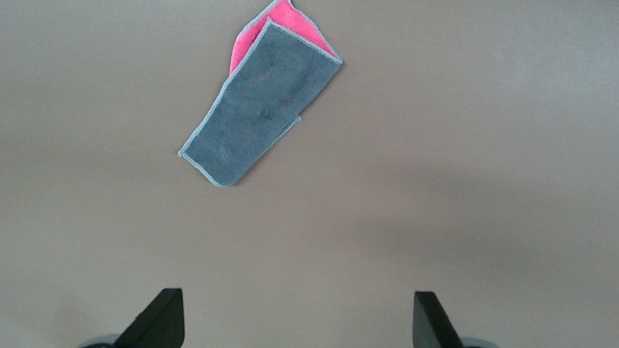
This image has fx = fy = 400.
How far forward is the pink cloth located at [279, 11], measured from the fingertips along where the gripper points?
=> 37 cm from the fingertips.
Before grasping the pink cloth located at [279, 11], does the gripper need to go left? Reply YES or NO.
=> YES.
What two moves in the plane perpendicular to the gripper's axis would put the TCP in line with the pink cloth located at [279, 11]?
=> Shift 5 cm to the left and 21 cm up.
